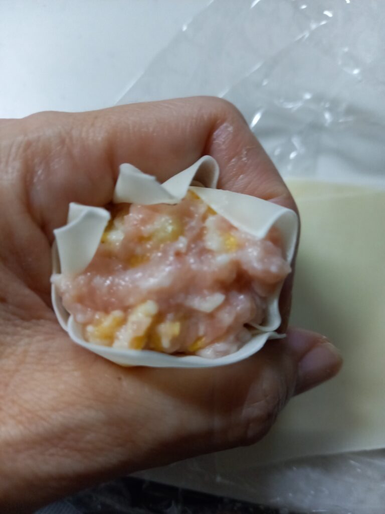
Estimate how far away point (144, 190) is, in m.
0.09
